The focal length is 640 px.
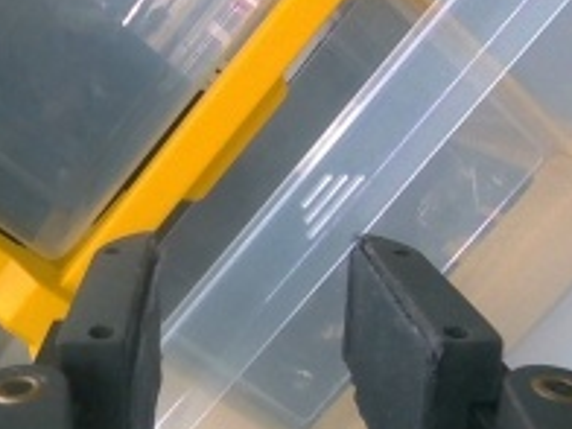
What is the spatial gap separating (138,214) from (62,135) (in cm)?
2.9

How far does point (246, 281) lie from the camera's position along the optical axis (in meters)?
0.10

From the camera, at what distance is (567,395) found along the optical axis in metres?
0.07

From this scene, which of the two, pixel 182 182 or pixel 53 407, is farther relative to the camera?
pixel 182 182

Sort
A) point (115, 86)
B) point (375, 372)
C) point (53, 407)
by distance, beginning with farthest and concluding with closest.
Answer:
point (115, 86)
point (375, 372)
point (53, 407)

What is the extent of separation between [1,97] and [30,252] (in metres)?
0.04

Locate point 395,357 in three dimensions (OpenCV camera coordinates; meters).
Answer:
(0.013, 0.017, 0.079)

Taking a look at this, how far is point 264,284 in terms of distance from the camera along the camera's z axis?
10.0cm

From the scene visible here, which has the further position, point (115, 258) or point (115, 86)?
point (115, 86)

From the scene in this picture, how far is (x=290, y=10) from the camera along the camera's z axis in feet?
0.53

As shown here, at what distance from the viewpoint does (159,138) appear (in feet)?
0.54

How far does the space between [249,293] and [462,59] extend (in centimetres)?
4.7

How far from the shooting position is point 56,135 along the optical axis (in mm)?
160

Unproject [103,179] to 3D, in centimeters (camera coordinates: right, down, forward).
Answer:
(-4.9, -0.9, 16.4)

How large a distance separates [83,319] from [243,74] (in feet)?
0.34

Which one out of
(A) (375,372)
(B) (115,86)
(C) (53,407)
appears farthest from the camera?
(B) (115,86)

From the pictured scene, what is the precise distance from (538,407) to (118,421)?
42 mm

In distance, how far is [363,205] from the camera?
10.1cm

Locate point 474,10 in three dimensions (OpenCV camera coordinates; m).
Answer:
(0.026, -0.029, 0.096)

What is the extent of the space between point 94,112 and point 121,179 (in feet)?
0.06

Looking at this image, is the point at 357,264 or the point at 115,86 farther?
the point at 115,86

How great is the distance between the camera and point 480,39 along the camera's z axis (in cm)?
9.7

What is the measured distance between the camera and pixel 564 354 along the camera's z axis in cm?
17.9
